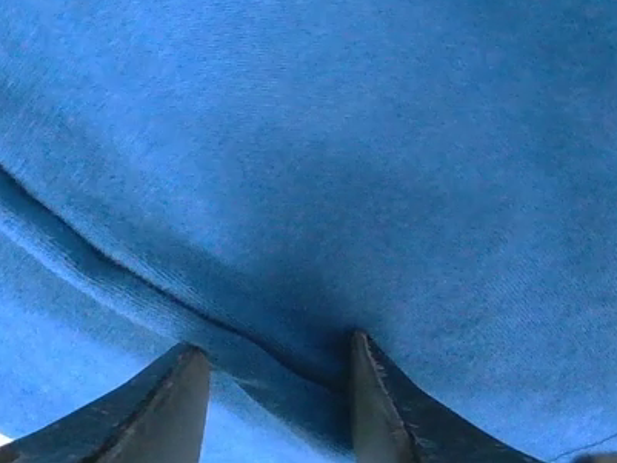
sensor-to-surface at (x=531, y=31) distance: 10.3 cm
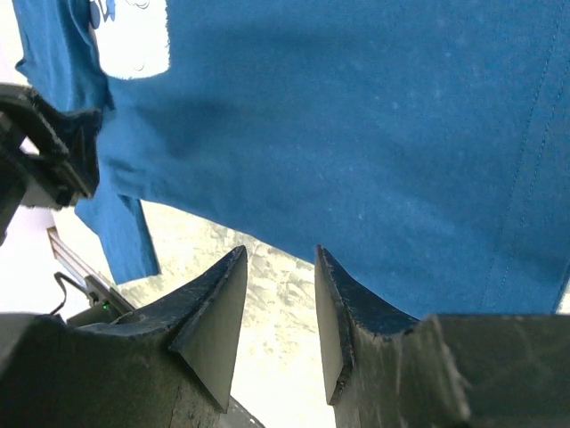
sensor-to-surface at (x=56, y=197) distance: 25.0 cm
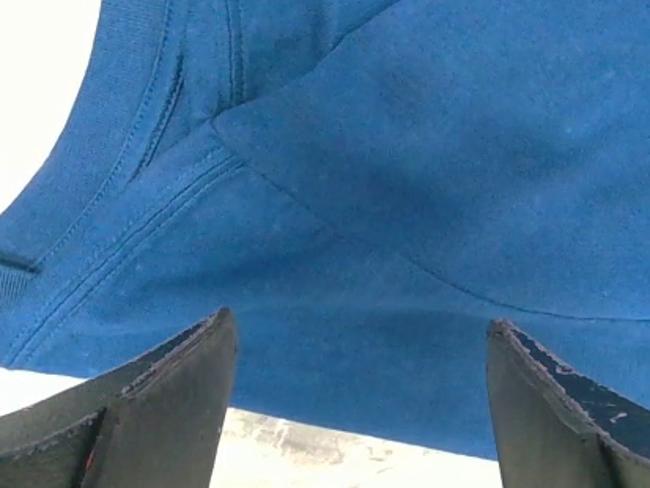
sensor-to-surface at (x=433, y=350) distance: 21.7 cm
